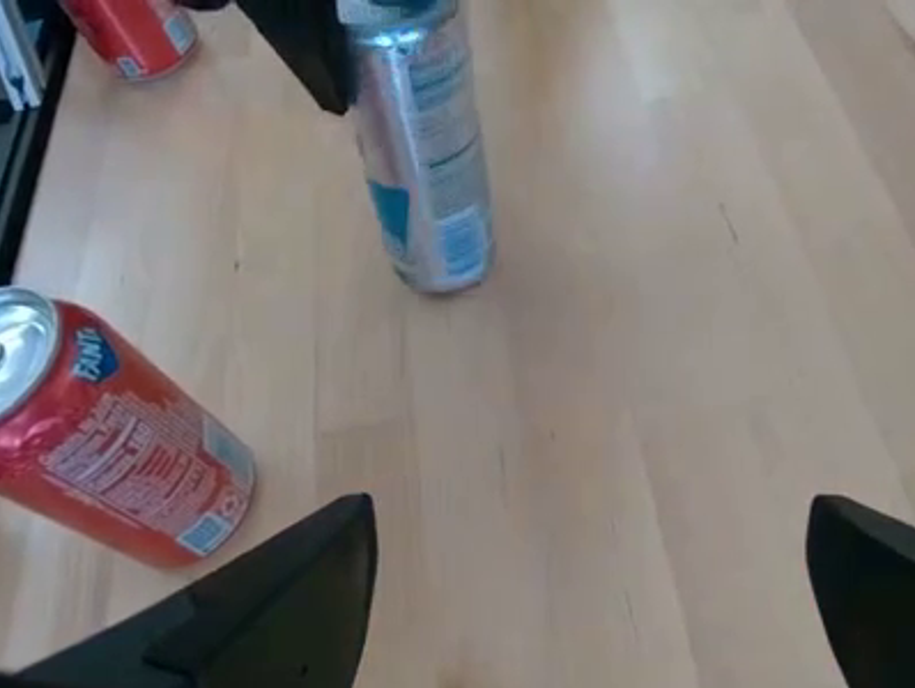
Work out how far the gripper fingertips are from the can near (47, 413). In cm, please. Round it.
19 centimeters.
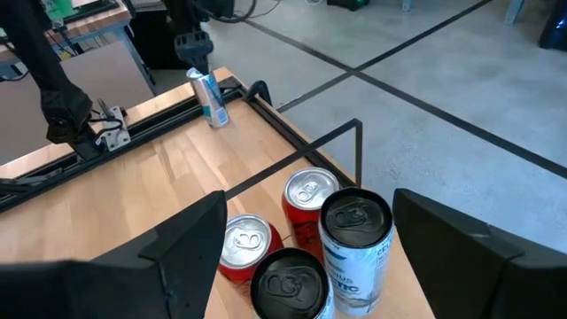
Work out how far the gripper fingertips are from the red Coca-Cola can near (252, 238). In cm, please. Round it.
17 centimeters.
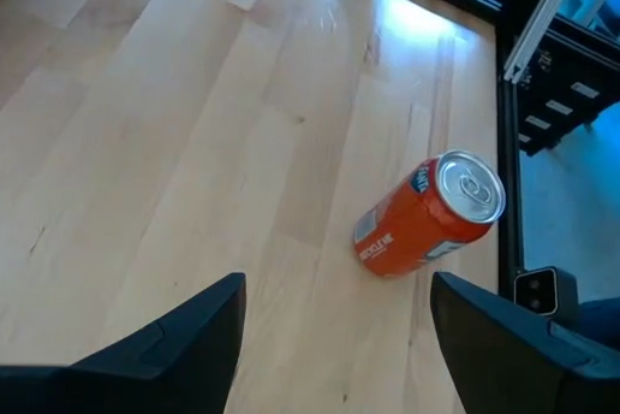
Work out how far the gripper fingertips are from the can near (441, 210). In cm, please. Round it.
17 centimeters.
